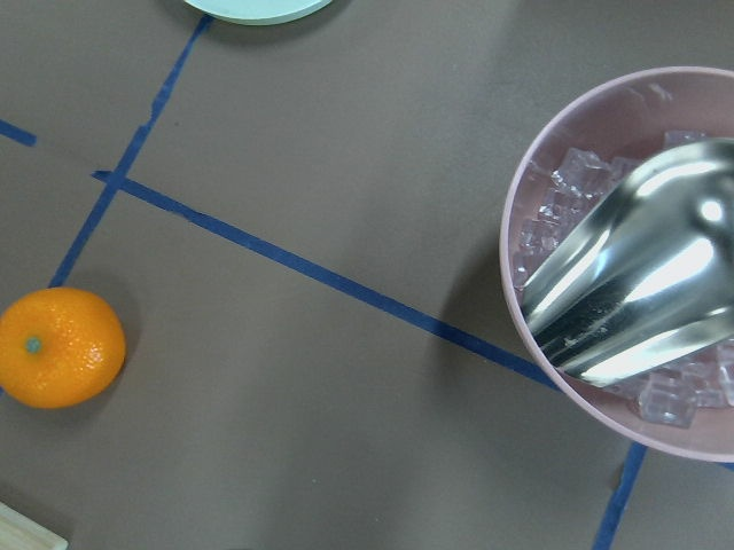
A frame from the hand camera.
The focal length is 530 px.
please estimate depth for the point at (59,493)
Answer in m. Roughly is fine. Looks like 0.35 m.
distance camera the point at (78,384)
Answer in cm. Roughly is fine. 32 cm from the camera.
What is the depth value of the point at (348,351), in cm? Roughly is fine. Estimated at 36 cm.
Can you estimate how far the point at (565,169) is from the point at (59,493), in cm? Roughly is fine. The distance is about 39 cm.
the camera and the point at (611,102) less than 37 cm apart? Yes
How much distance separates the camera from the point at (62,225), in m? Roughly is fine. I'd estimate 0.39 m.
